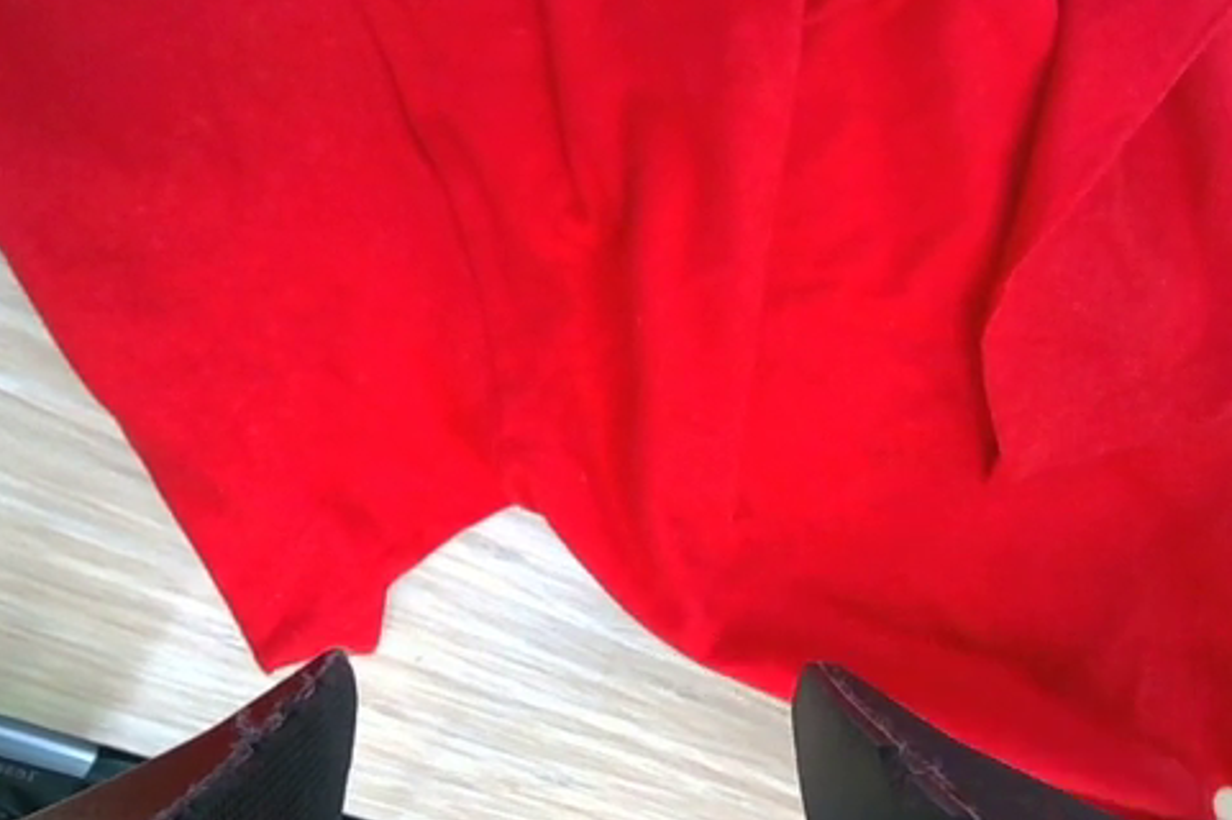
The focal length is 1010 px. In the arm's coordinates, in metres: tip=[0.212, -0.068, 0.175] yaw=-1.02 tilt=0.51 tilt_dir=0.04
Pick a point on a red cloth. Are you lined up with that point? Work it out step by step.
Red cloth: at (867, 283)
Where the gripper would land: (439, 391)
Offset right in the picture ≈ 0.131 m
Offset up in the picture ≈ 0.025 m
Picture right, in the arm's axes = (cos(yaw), sin(yaw)) = (cos(-1.02), sin(-1.02)) = (0.523, -0.852)
Picture up, in the arm's axes = (-sin(yaw), cos(yaw)) = (0.852, 0.523)
Move = offset right × picture right + offset up × picture up = 0.131 × (0.523, -0.852) + 0.025 × (0.852, 0.523) = (0.090, -0.099) m
New position = tip + move = (0.212, -0.068) + (0.090, -0.099) = (0.302, -0.167) m
Distance to move = √(0.090² + (-0.099)²) = 0.134 m
Lined up (within 0.02 m)? 0.134 ≥ 0.02, so no
